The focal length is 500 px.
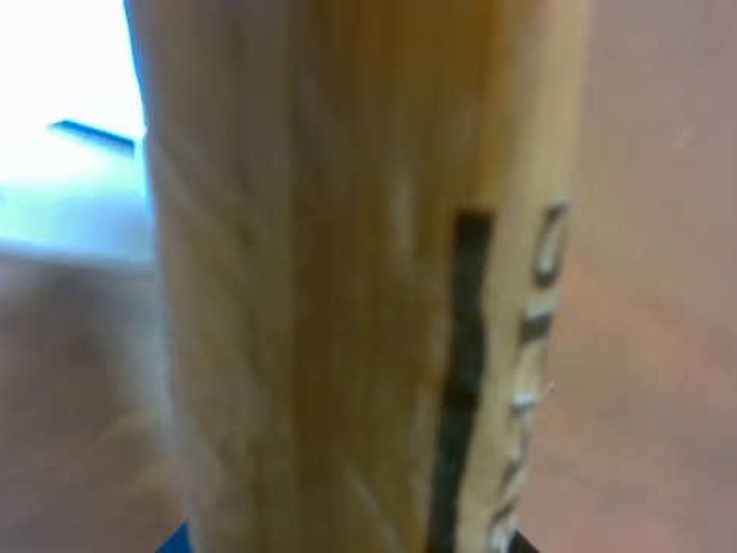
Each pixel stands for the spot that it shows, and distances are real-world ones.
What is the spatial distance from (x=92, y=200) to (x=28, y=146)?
0.02m

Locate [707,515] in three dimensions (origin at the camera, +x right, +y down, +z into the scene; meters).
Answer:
(0.294, 0.208, 0.444)

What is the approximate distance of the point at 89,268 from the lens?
0.20m

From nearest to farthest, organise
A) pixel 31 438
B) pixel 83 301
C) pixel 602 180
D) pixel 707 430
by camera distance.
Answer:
pixel 31 438 → pixel 83 301 → pixel 602 180 → pixel 707 430

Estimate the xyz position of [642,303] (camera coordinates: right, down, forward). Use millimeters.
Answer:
(249, 24, 462)

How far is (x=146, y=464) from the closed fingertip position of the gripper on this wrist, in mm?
135

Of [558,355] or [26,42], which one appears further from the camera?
[558,355]

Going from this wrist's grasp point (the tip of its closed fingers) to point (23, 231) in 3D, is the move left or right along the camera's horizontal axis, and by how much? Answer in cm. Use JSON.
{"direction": "left", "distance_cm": 11.6}

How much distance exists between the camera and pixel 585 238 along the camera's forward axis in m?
0.40

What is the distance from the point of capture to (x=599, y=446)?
0.37 meters

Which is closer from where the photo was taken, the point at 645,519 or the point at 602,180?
the point at 602,180

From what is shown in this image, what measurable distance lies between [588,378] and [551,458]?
0.08m

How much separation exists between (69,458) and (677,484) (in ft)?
1.50

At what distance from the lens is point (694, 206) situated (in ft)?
1.17

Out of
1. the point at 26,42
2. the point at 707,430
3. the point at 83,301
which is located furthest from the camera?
the point at 707,430

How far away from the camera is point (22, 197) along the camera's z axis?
0.15m

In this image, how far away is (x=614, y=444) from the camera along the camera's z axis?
0.39 meters

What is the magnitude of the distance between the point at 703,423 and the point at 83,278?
0.53 meters

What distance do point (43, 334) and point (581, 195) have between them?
331mm

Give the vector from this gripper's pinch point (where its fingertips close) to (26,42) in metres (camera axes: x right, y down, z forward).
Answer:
(-0.093, -0.102, 0.042)

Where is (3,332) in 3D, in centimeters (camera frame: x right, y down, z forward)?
(-13.4, 2.1, 17.5)

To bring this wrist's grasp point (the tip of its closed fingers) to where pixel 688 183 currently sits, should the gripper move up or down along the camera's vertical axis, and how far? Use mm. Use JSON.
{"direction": "up", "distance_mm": 96}

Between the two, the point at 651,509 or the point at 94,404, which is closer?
the point at 94,404

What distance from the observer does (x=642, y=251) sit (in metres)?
0.41

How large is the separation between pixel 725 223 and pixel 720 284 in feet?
0.31

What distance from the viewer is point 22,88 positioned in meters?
0.14

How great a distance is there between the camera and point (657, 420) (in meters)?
0.43
